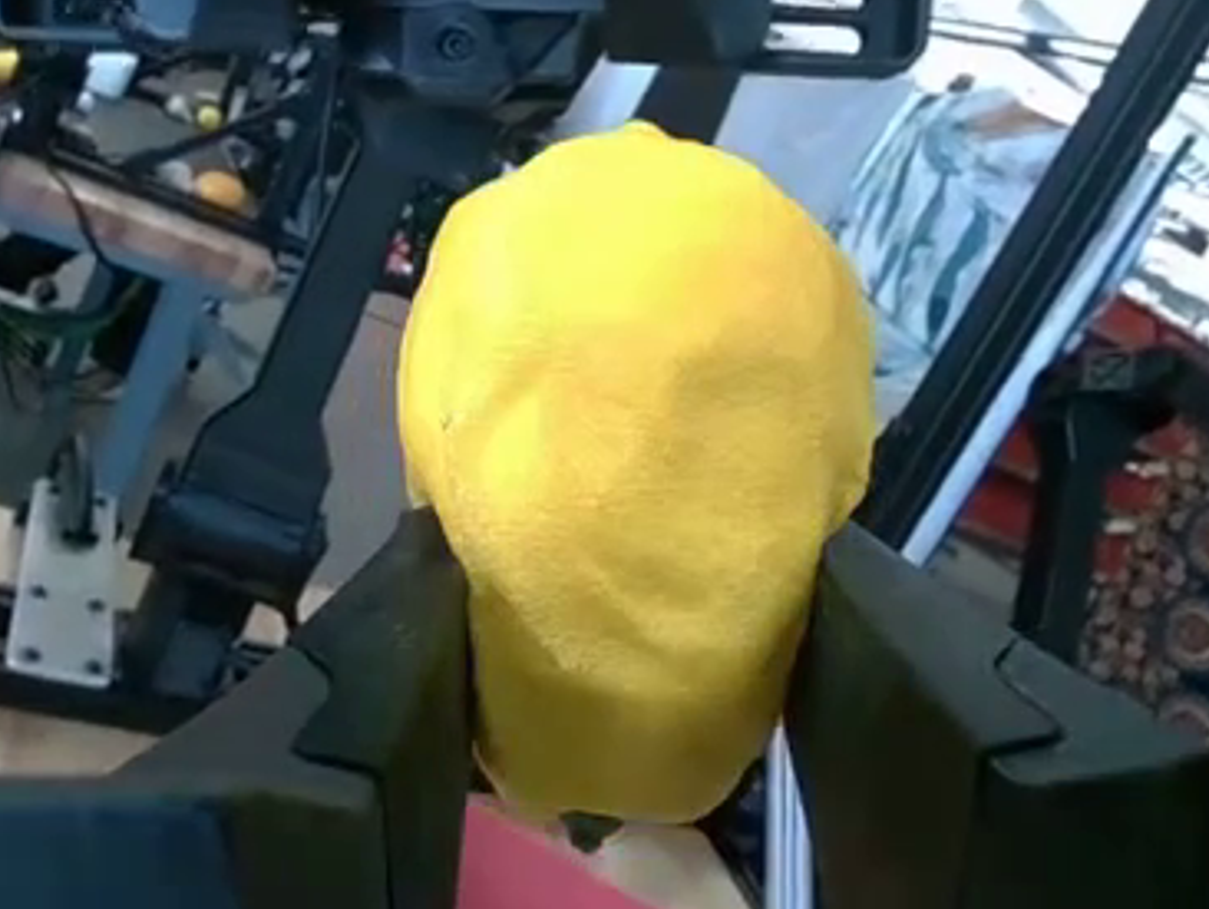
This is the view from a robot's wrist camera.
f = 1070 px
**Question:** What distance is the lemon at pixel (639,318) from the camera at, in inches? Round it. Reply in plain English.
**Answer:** In camera coordinates, the lemon at pixel (639,318) has a depth of 3 inches.

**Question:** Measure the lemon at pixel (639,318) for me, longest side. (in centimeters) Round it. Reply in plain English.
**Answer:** The longest visible dimension of the lemon at pixel (639,318) is 6 centimeters.

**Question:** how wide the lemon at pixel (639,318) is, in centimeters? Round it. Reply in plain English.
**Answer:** From the image, the width of the lemon at pixel (639,318) is estimated at 4 centimeters.

